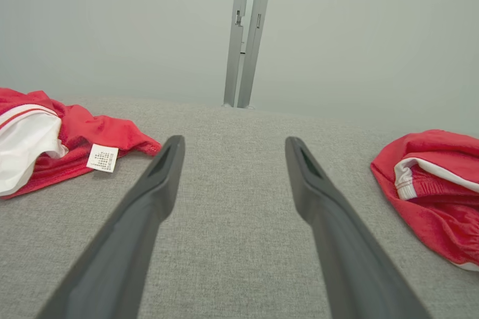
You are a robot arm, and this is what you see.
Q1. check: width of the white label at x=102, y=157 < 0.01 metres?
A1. no

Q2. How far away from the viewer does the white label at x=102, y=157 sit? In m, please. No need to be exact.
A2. 0.27 metres or so.

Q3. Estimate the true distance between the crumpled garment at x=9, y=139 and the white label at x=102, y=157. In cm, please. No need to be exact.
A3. Close to 11 centimetres.

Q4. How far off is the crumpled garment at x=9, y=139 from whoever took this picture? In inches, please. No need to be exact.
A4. The depth is 10 inches.

